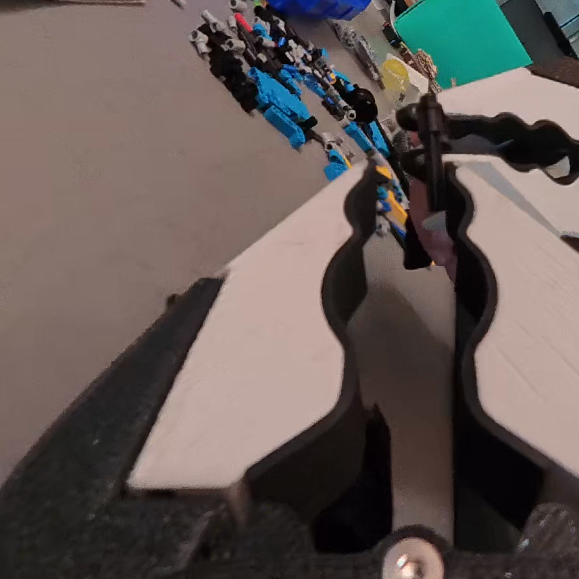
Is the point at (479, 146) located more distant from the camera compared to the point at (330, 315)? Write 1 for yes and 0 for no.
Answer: 1
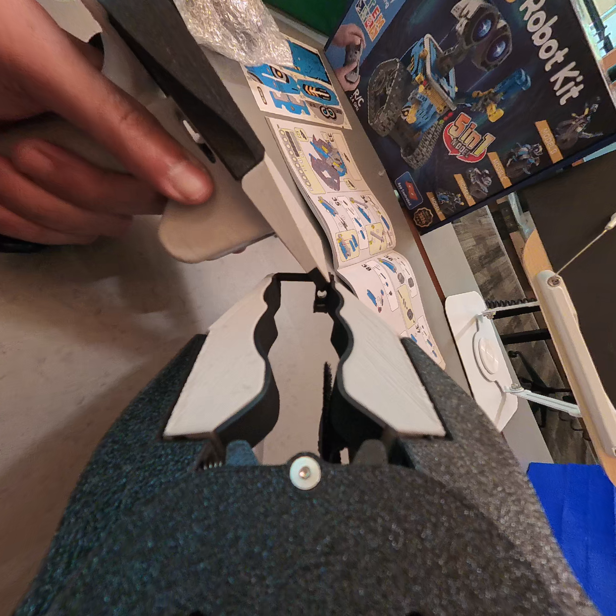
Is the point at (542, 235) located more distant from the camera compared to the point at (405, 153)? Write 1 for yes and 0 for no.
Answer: 0
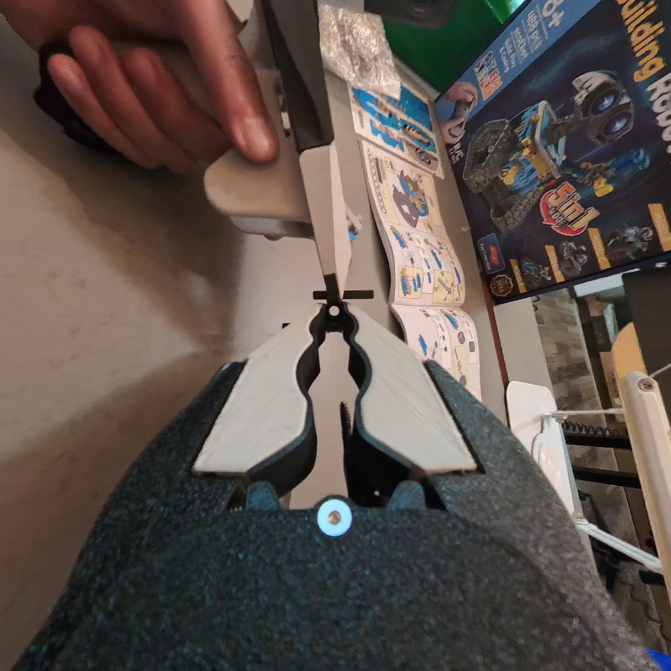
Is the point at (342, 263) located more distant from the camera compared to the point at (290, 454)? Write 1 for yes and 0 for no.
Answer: 1
